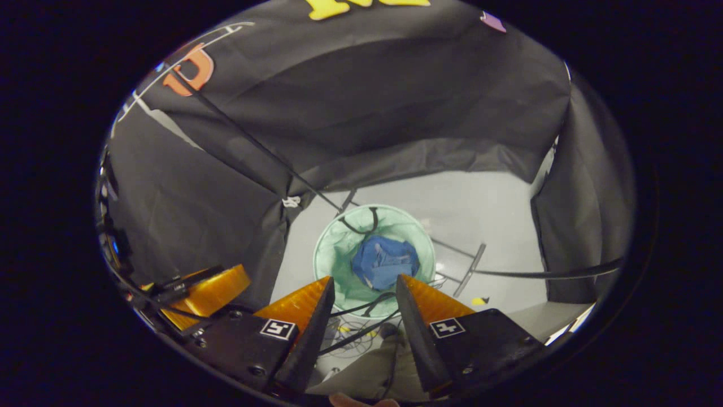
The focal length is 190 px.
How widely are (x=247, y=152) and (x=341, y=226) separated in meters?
0.538

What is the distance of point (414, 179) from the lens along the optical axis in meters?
1.054

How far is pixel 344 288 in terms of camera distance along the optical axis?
63.6cm

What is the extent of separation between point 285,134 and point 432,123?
2.098 ft

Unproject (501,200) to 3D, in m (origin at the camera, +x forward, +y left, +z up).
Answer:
(0.756, -0.728, 0.046)

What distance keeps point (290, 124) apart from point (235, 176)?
41.3 centimetres

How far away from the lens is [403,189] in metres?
1.056

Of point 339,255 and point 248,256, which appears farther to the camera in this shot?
point 248,256

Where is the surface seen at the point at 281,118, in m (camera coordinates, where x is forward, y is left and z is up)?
(0.563, 0.311, 0.384)

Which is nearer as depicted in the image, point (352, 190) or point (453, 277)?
point (453, 277)

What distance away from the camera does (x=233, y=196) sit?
0.815 meters

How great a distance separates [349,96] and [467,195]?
2.565ft

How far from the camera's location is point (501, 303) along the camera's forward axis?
1.738 ft

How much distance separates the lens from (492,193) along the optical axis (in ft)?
2.595

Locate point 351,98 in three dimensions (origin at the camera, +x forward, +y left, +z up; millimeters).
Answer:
(545, 42, 448)

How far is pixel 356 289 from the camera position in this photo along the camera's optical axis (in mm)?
650

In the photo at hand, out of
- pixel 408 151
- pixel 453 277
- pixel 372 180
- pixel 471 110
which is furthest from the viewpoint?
pixel 372 180

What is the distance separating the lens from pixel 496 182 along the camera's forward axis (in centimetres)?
80.4

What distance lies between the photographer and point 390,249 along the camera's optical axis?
71.5 cm

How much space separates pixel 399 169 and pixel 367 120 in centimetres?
44.2

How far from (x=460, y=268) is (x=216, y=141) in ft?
4.036

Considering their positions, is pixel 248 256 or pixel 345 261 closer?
pixel 345 261

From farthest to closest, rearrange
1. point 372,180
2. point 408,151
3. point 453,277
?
point 372,180 → point 408,151 → point 453,277
